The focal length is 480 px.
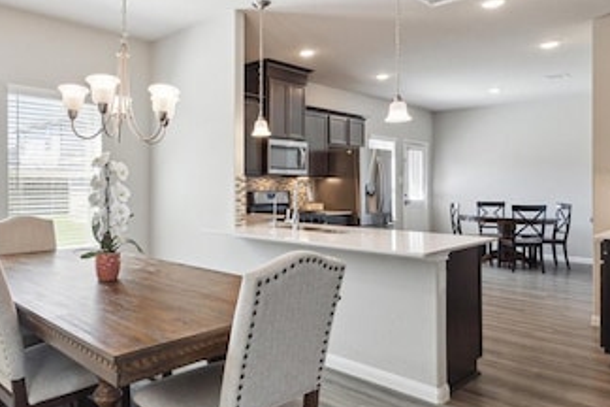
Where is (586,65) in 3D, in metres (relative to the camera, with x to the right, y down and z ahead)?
(3.27, -1.72, 6.68)

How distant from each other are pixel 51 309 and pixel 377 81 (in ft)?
20.7

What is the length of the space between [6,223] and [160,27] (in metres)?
2.32

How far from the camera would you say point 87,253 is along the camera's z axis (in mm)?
2268

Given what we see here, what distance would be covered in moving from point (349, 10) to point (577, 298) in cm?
413

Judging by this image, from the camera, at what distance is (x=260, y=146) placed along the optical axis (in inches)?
194

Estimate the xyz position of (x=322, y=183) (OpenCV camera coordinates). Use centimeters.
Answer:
(17, -31, 719)

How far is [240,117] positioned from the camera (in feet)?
13.2

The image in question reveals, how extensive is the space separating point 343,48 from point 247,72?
3.89ft

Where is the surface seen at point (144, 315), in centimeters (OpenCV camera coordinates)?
(-64, 44, 179)

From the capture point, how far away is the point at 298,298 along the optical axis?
1612 mm

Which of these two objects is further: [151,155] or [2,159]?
[151,155]

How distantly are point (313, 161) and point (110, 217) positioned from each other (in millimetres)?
5084

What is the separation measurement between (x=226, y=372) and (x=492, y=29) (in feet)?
14.9

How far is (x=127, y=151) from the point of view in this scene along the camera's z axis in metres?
4.48

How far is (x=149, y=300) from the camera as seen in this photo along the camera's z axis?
202 cm

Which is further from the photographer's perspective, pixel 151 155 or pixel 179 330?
pixel 151 155

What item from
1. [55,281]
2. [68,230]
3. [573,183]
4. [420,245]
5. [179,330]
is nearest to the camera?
[179,330]

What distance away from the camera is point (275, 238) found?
3564mm

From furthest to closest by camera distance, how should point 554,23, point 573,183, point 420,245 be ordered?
point 573,183
point 554,23
point 420,245

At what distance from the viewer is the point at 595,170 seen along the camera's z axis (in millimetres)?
4982

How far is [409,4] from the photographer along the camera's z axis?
4142 mm

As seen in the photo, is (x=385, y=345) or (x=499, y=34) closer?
(x=385, y=345)
